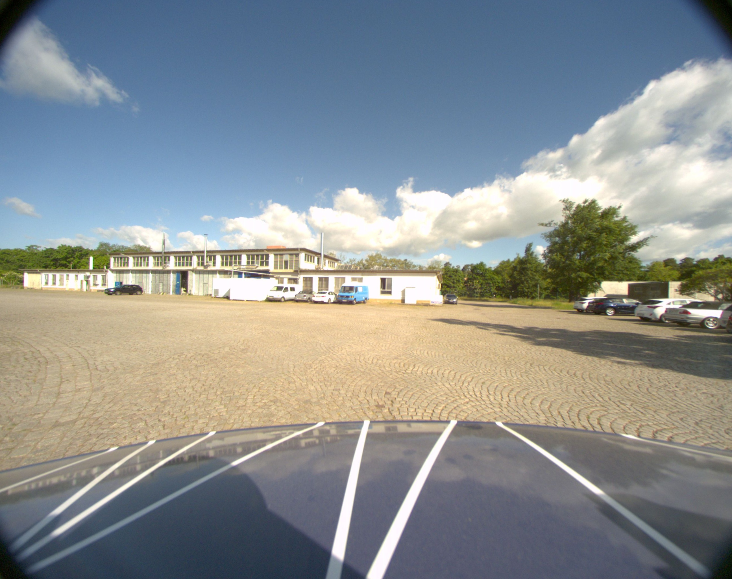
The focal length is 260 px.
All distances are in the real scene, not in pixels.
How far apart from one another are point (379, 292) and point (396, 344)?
25321mm

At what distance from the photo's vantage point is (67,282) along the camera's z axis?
51541 mm

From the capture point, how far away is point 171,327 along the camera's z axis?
1009 centimetres

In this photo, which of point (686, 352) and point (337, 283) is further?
point (337, 283)

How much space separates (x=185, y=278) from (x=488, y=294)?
72.6 m

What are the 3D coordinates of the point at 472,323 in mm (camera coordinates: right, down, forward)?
(6411, 1920, 15692)

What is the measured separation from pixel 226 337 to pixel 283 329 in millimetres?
2113

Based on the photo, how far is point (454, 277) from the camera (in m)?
77.4

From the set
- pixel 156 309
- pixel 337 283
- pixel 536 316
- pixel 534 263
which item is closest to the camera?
pixel 156 309

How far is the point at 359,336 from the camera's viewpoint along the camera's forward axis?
9.18 meters

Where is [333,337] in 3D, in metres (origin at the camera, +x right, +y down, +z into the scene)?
(-1.12, 1.52, 8.59)

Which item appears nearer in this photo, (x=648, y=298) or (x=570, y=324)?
(x=570, y=324)

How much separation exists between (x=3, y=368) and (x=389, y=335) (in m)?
9.30

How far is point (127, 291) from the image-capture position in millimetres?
38346

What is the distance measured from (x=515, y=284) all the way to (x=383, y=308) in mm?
48055

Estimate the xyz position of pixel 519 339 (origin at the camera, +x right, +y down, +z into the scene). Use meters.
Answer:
(6.36, 1.95, 10.75)

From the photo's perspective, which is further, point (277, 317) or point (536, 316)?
point (536, 316)

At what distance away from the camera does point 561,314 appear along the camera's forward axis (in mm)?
22992

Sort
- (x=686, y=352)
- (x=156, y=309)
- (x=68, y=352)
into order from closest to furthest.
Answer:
(x=68, y=352)
(x=686, y=352)
(x=156, y=309)

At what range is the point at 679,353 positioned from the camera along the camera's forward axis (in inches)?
331

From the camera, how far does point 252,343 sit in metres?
7.40

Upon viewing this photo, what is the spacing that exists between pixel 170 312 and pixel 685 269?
340 feet

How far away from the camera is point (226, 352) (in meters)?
6.37
